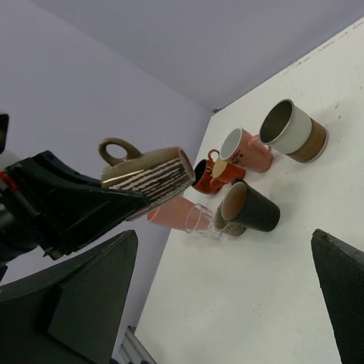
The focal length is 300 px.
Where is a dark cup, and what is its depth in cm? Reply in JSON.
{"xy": [251, 207], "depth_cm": 45.0}
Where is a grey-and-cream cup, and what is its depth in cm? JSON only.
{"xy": [293, 131], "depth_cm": 42.6}
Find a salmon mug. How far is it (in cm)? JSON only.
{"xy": [248, 150], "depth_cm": 53.1}
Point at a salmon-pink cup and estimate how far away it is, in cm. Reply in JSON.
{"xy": [169, 213], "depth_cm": 63.8}
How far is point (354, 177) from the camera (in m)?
0.388
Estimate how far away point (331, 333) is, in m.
0.327
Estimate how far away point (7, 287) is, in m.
0.075
